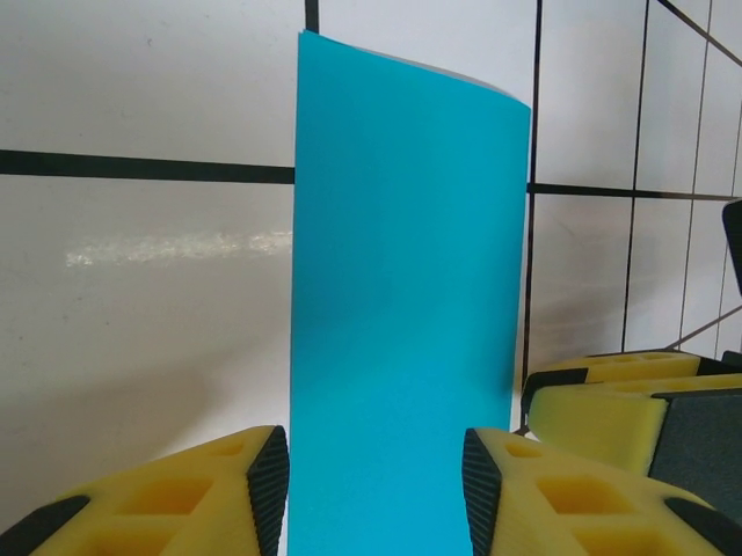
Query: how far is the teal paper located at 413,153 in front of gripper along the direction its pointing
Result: 0.068 metres or so.
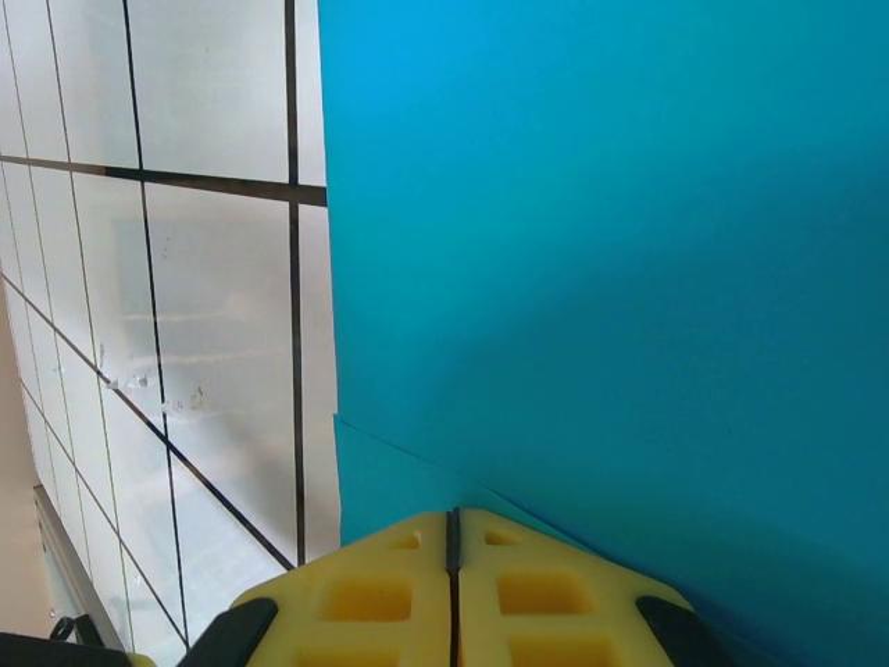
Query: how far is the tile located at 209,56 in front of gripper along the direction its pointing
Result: 0.084 metres or so.
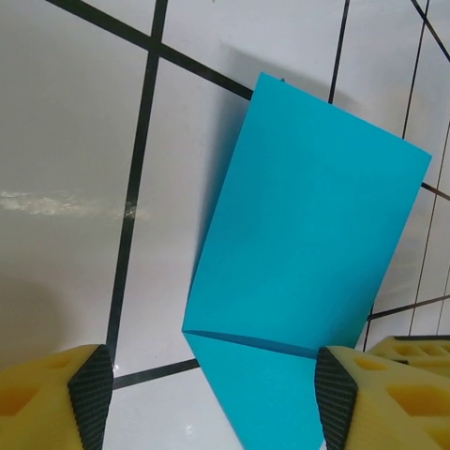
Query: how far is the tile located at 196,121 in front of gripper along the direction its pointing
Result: 0.054 metres or so.
